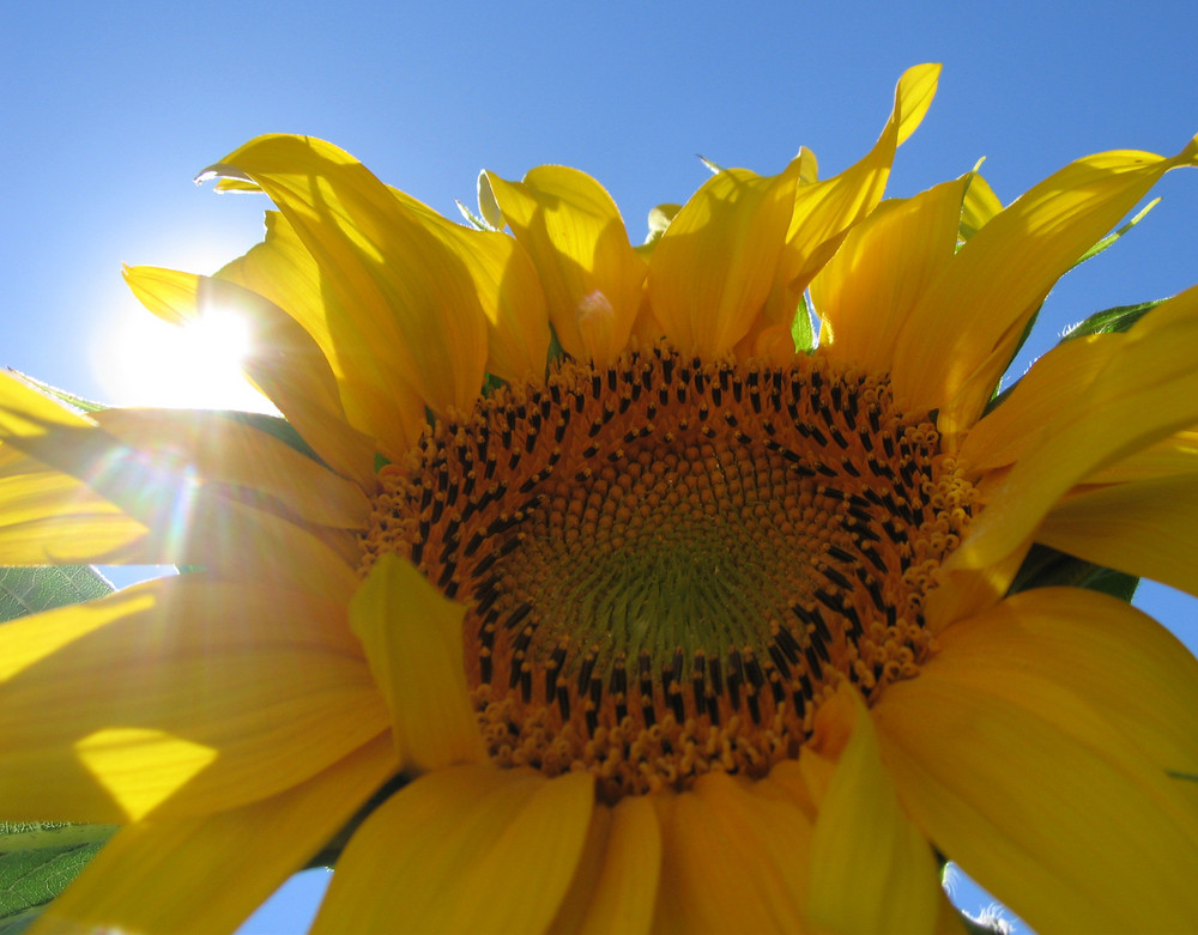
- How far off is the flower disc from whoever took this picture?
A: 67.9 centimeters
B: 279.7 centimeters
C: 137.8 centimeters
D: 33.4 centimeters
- D
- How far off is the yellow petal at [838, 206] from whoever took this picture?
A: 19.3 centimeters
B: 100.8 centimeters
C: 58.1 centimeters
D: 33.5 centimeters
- D
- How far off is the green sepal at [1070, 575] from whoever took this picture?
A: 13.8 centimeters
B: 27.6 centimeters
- B
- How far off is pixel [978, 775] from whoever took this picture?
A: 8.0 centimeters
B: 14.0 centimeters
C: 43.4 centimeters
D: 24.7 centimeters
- D
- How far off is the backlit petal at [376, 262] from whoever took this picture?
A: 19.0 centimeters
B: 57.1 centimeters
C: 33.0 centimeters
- C
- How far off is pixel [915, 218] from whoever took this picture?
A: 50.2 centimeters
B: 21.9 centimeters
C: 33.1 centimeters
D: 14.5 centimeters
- C
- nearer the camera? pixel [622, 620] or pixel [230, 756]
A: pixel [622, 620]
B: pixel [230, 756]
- B
